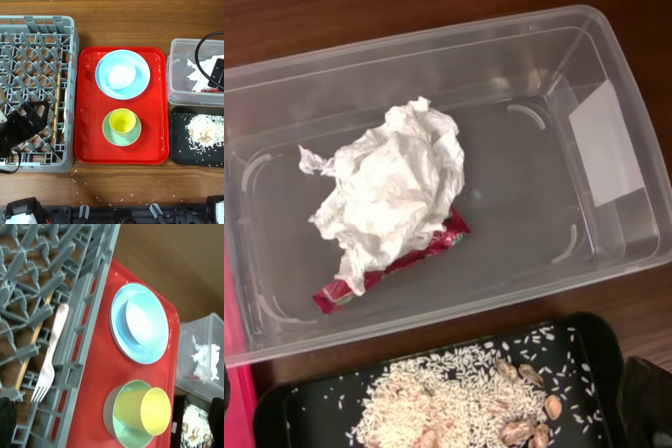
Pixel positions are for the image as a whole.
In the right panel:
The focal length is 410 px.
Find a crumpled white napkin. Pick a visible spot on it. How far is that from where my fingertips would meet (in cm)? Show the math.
Where the fingertips would meet: pixel (422, 374), depth: about 9.5 cm
Crumpled white napkin: pixel (389, 183), depth: about 31.3 cm
Ahead = object depth - fingertip depth = 31.3 - 9.5 = 21.8 cm
Right of the fingertips: about -2.5 cm
Down from the fingertips: about -6.7 cm
Total distance = sqrt(ahead^2 + right^2 + down^2) = sqrt(21.8^2 + (-2.5)^2 + (-6.7)^2) = 22.9 cm
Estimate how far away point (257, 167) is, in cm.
35.4
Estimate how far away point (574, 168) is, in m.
0.361
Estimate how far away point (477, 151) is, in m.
0.365
